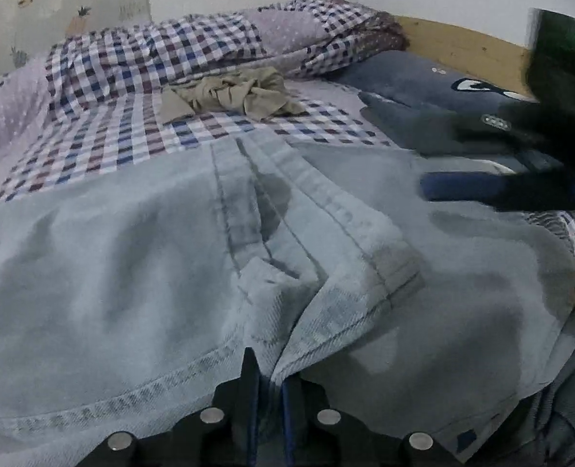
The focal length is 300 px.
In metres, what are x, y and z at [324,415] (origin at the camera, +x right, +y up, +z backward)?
(0.011, -0.048, -0.069)

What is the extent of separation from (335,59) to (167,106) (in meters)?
0.725

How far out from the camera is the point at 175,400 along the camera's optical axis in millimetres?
106

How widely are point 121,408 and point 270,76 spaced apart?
0.689 meters

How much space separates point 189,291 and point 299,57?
971 mm

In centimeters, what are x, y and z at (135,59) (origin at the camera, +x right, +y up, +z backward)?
(-40.9, 51.7, -66.0)

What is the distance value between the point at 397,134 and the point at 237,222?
455 millimetres

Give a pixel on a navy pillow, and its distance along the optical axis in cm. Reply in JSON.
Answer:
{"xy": [418, 82], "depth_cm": 81.7}

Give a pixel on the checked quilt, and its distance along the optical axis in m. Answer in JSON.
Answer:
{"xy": [118, 121], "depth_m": 0.526}

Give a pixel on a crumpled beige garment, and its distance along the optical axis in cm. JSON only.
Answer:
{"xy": [234, 92], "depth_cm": 50.7}

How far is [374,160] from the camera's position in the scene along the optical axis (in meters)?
0.265

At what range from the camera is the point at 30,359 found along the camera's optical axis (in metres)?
0.102

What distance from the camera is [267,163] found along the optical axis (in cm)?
22.4

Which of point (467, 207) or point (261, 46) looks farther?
point (261, 46)

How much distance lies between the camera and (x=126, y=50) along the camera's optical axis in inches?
25.05

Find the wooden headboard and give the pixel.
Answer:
[467, 44]

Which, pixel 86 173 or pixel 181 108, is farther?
pixel 181 108

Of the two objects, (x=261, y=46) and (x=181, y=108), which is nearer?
(x=181, y=108)

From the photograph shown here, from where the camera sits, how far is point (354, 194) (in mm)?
230

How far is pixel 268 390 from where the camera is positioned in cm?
9.4

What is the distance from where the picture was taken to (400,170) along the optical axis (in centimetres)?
26.2
